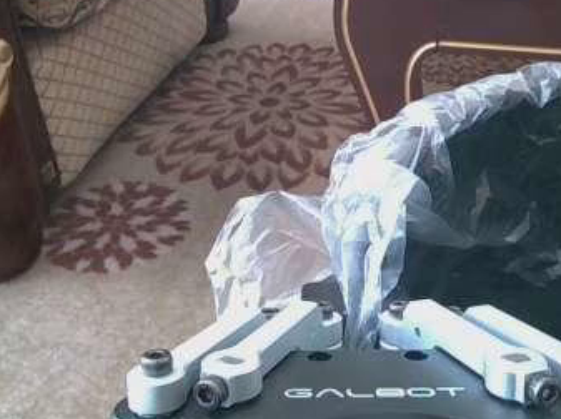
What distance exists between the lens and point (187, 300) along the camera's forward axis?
834 millimetres

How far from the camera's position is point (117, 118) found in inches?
42.06

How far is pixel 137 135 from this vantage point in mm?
1146

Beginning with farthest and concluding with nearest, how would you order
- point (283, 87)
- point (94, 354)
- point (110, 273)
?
point (283, 87) → point (110, 273) → point (94, 354)

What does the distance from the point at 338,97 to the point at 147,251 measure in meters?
0.511

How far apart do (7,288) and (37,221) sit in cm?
9.0

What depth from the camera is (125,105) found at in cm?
109.1

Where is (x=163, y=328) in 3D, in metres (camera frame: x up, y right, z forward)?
(-0.139, -0.136, 0.799)

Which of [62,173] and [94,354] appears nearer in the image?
[94,354]

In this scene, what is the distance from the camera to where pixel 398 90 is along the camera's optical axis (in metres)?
0.741

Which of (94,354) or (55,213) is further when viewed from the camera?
(55,213)

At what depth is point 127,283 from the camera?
0.860m

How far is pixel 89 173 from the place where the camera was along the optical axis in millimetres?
1058

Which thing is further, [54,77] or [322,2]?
[322,2]

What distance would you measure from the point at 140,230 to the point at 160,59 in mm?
388

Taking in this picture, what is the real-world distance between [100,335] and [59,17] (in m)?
0.402

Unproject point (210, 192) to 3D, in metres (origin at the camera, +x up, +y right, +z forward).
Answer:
(0.028, -0.106, 1.009)

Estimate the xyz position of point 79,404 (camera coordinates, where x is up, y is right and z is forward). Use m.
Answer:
(-0.203, -0.210, 0.721)

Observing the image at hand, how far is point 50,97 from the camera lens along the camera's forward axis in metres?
0.878

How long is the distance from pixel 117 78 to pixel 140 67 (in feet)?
0.264

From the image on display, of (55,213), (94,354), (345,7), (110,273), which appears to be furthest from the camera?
(55,213)

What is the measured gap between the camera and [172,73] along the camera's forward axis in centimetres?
133.0

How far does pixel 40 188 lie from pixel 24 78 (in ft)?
0.498
